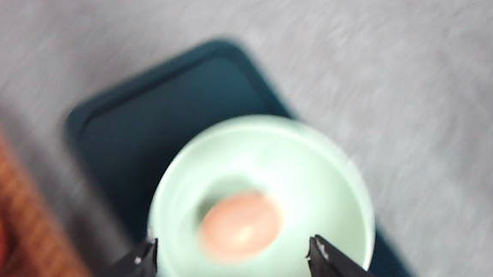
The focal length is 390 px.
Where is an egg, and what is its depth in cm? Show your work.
Position in the image: (242, 224)
Edge pixels: (203, 245), (277, 207)
Span in pixels = √((277 - 203)² + (245 - 207)²) = 83 px
Physical span ≈ 6.3 cm
Depth = focal length · physical span / span in pixels = 390 · 6.3 / 83 = 29.6 cm
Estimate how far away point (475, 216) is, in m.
0.325
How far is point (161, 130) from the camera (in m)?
0.309
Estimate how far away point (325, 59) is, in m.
0.350
